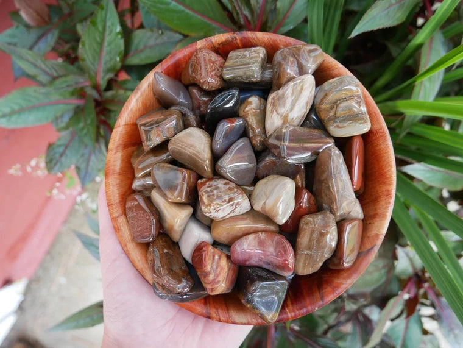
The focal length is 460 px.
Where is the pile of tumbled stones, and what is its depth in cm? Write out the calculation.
Position in the image: (248, 176)
Opposite edges: (189, 300), (309, 44)
Size in pixels = sqrt((309 - 189)^2 + (300 - 44)^2) = 283 px
Actual size: about 14.4 cm
Distance = focal length * actual size / size in pixels = 460 * 14.4 / 283 = 23.4 cm
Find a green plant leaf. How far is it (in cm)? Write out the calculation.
Position in the image: (149, 46)
Opposite edges: (123, 58), (180, 35)
Size in pixels = sqrt((180 - 123)^2 + (58 - 35)^2) = 61 px
Actual size: about 4.4 cm
Distance = focal length * actual size / size in pixels = 460 * 4.4 / 61 = 33.2 cm
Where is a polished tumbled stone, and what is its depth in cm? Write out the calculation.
Position in the image: (333, 184)
Opposite edges: (326, 148), (341, 219)
Size in pixels = sqrt((341 - 326)^2 + (219 - 148)^2) = 73 px
Actual size: about 3.6 cm
Distance = focal length * actual size / size in pixels = 460 * 3.6 / 73 = 22.7 cm
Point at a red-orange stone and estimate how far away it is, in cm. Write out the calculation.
Position in the image: (355, 162)
Opposite edges: (353, 136), (357, 194)
Size in pixels = sqrt((357 - 353)^2 + (194 - 136)^2) = 58 px
Actual size: about 3.0 cm
Distance = focal length * actual size / size in pixels = 460 * 3.0 / 58 = 23.8 cm
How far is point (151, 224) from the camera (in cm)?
23.7
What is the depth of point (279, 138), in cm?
22.6
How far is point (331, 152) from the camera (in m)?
0.23
